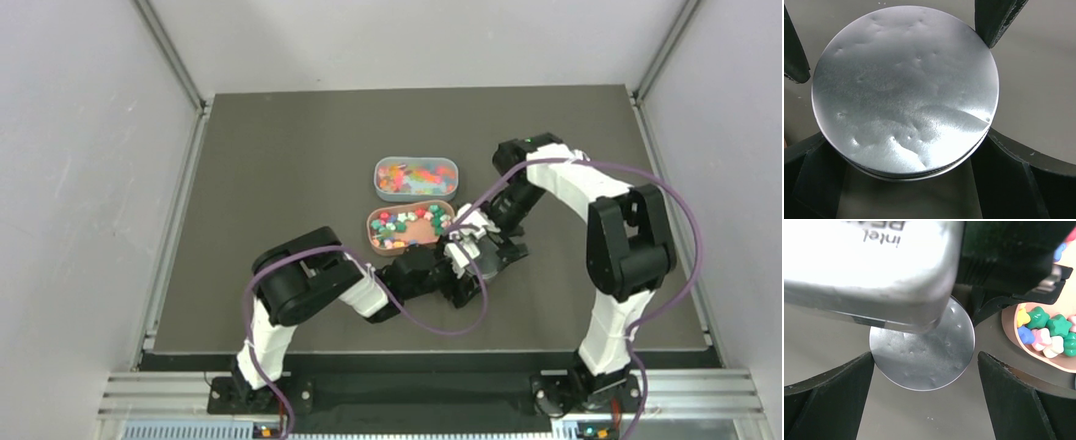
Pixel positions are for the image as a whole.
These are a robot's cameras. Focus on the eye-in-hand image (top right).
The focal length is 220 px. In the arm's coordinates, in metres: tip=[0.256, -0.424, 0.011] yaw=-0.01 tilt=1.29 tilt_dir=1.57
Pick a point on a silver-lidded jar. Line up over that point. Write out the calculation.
Silver-lidded jar: pixel (905, 89)
Going straight down, the gripper lands at: (909, 123)
Offset right in the image ≈ 0.002 m
Offset up in the image ≈ -0.006 m (measured in the arm's xy plane; from this camera angle, the point appears above the landing spot)
Image right, in the arm's axes = (cos(yaw), sin(yaw)) = (cos(-0.01), sin(-0.01)) = (1.000, -0.010)
Image up, in the arm's axes = (-sin(yaw), cos(yaw)) = (0.010, 1.000)
Move = offset right × image right + offset up × image up = 0.002 × (1.000, -0.010) + (-0.006) × (0.010, 1.000) = (0.002, -0.006) m
Target = tip + move = (0.256, -0.424) + (0.002, -0.006) = (0.258, -0.430) m
Distance to move = √(0.002² + (-0.006)²) = 0.006 m
Lined up before moving (within 0.02 m)? 0.006 < 0.02, so yes
